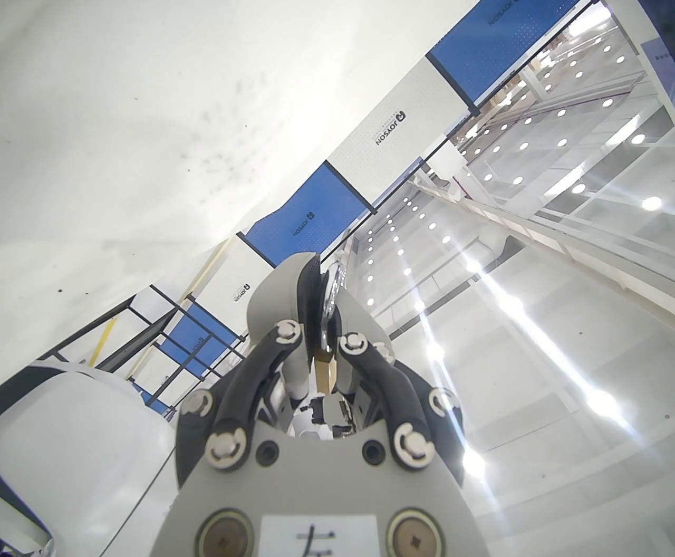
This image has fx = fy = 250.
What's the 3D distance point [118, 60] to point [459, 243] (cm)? 1111.6 centimetres
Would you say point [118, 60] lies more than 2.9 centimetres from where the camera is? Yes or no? Yes
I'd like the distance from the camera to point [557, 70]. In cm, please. 860.8 centimetres
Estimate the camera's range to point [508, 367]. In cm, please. 722.5 centimetres
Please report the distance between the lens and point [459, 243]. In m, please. 9.793 metres
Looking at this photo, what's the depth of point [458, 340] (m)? 8.242 metres
